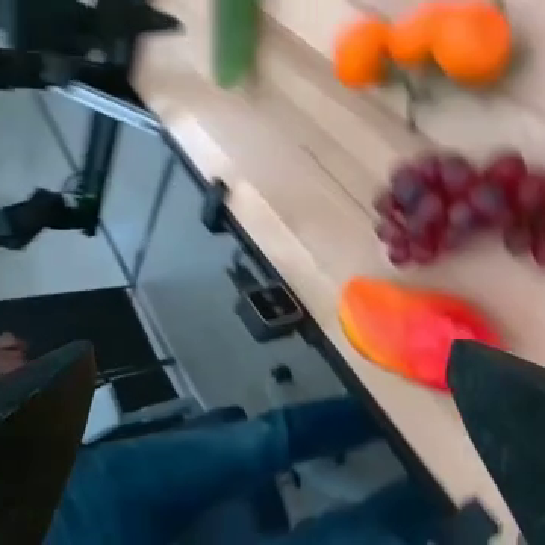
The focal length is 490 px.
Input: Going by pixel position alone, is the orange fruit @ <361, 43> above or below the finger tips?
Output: In the picture, the orange fruit @ <361, 43> is above the finger tips.
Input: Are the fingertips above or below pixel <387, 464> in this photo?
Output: The fingertips appear above pixel <387, 464> in the photo.
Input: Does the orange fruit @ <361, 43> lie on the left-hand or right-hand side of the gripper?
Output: Pretty sure it's right.
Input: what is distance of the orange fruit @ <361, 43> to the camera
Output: About 316 millimetres.
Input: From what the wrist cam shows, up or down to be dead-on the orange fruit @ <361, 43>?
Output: Head up to aim at the orange fruit @ <361, 43>.
